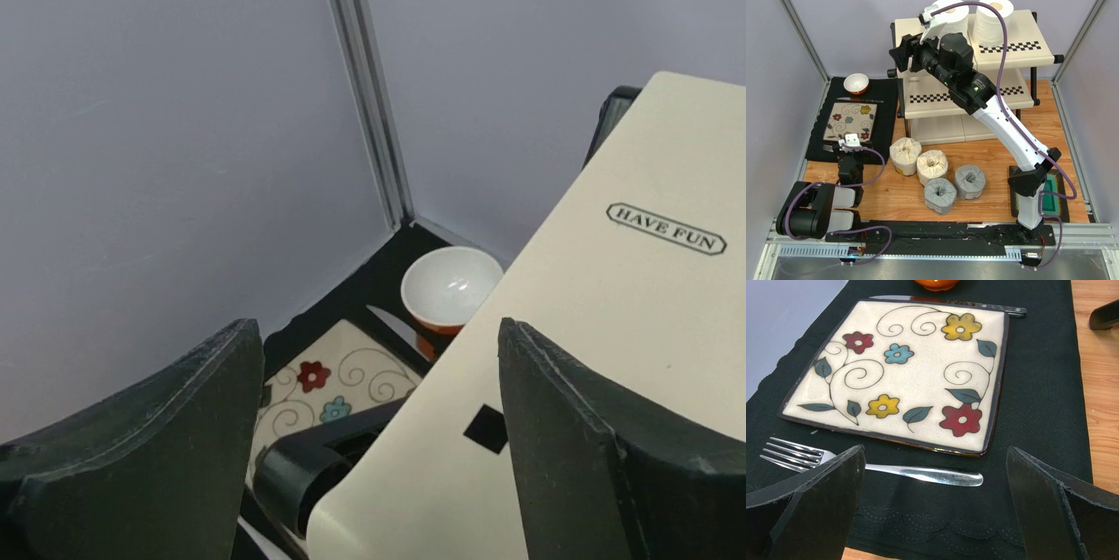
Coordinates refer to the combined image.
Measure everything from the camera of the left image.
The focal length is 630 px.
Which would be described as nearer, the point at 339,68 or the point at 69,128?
the point at 69,128

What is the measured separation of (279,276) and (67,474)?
0.772 metres

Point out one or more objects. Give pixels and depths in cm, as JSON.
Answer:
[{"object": "oval label", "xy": [666, 230], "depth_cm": 22.1}]

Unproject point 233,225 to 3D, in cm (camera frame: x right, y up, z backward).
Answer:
(-16.2, 6.3, -73.9)

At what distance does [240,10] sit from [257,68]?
62 millimetres

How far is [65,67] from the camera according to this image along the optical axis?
1.769 ft

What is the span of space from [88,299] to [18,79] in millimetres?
232

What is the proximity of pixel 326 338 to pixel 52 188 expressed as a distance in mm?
334

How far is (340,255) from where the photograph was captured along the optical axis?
885 millimetres

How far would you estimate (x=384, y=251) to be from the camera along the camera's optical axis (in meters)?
0.838

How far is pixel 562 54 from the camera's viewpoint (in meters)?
0.536

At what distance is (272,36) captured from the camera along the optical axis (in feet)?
2.136

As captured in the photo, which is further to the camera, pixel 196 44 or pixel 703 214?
pixel 196 44

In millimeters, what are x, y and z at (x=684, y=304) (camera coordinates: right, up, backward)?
(100, -8, -200)

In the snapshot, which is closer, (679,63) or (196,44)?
(679,63)

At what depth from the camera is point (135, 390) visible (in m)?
0.099

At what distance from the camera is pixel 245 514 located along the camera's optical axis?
25.31 inches

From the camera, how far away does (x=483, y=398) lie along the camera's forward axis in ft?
0.630
